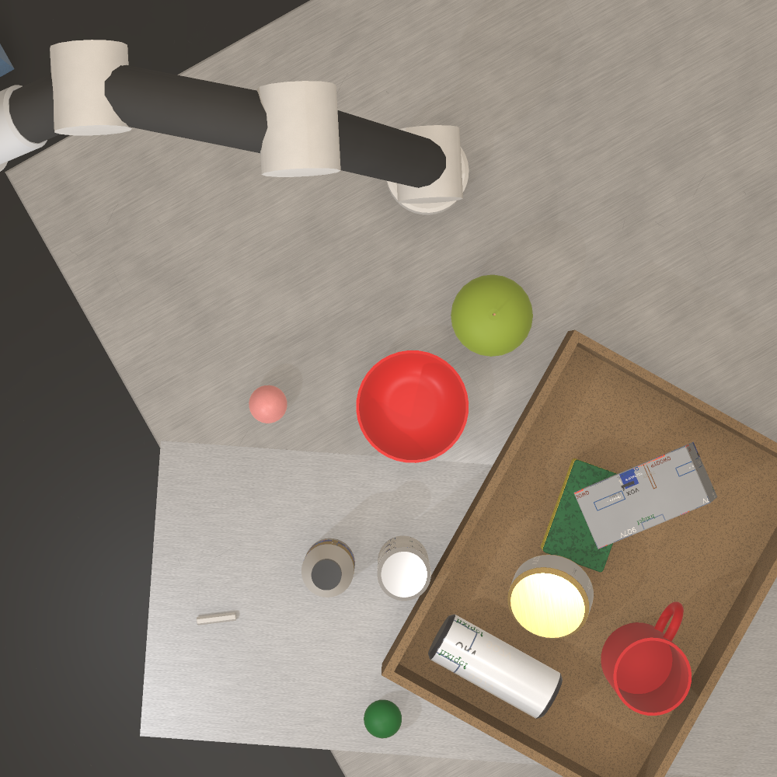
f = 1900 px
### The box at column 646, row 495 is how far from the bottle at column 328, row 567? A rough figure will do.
0.3 meters.

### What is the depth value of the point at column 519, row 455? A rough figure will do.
2.0 meters.

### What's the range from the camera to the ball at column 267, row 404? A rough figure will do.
2.0 meters.

